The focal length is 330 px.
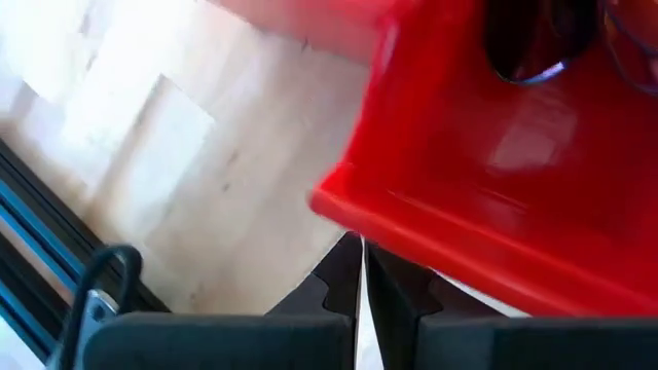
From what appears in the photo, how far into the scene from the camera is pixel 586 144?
5.29 inches

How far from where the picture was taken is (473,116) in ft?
0.474

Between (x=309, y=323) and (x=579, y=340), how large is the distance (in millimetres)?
29

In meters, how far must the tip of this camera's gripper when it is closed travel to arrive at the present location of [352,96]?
0.083

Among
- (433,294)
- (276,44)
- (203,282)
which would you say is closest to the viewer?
(433,294)

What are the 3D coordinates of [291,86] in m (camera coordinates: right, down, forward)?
(-0.021, -0.052, 0.171)

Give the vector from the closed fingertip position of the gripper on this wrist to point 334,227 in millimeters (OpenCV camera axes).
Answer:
(-8, 1, 61)

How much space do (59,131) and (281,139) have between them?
0.519ft

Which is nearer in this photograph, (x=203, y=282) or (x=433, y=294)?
(x=433, y=294)

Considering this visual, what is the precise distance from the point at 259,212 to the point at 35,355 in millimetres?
190

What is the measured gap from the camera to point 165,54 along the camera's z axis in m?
0.190

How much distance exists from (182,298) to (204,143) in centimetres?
9.5

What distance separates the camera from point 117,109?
0.202 m

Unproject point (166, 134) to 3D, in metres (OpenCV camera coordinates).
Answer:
(-0.097, -0.031, 0.194)

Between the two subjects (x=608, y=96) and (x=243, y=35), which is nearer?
(x=608, y=96)

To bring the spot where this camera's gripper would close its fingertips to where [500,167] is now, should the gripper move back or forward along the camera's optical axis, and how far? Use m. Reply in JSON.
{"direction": "forward", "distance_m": 0.035}

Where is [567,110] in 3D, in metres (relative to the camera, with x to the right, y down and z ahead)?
(0.096, -0.032, 0.135)

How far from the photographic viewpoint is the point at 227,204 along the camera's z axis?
187 millimetres

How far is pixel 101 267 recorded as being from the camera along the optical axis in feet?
0.647

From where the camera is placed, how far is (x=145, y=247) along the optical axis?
20.5 cm

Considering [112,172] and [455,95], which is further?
[112,172]

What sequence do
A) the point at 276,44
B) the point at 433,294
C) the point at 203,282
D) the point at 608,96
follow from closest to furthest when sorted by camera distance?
the point at 433,294, the point at 608,96, the point at 276,44, the point at 203,282

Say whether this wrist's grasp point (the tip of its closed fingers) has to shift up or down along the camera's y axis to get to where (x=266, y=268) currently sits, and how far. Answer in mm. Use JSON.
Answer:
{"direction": "down", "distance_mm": 26}

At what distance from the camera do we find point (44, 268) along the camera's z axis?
8.91 inches

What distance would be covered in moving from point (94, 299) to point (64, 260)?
3.7cm

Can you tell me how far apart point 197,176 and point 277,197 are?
50 millimetres

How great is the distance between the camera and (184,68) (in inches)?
7.36
